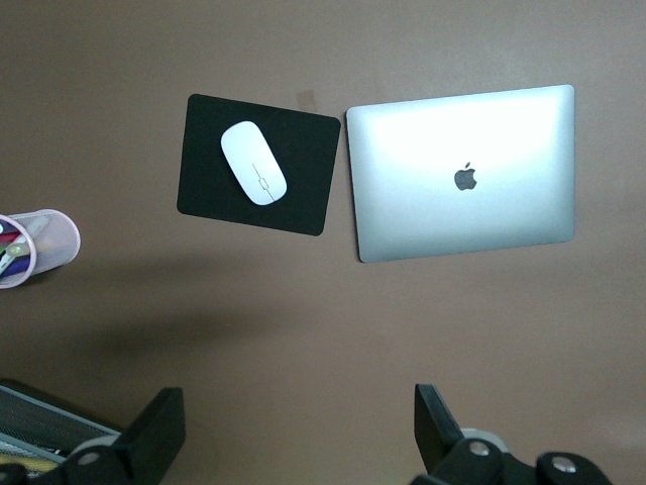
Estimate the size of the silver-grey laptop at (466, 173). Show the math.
Real span: about 30.3 cm
Opposite edges: (352, 185), (574, 162)
Span in the image = sqrt((574 - 352)^2 + (185 - 162)^2) = 223 px
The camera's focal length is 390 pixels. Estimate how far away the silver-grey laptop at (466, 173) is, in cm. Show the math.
Distance = focal length * real span / span in the image = 390 * 30.3 / 223 = 53.0 cm
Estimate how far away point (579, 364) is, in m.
0.58
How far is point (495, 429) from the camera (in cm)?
60.4
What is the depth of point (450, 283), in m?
0.56
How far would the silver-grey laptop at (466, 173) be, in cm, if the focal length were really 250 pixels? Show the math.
Distance = focal length * real span / span in the image = 250 * 30.3 / 223 = 34.0 cm
